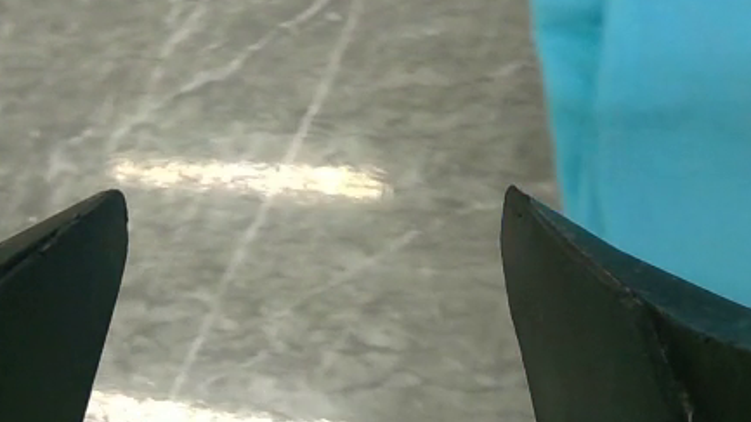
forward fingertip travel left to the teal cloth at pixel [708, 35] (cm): 10
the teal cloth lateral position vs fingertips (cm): 14 to the right
